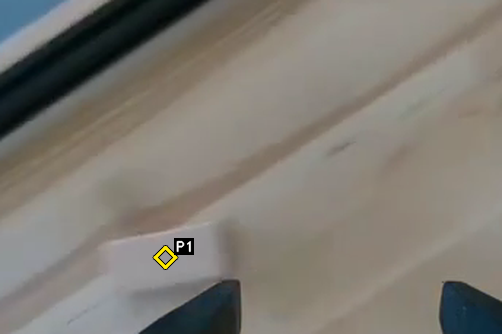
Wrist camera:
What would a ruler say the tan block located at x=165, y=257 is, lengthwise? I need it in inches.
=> 2.6
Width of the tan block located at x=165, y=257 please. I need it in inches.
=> 1.1
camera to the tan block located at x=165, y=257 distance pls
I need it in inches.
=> 9.6
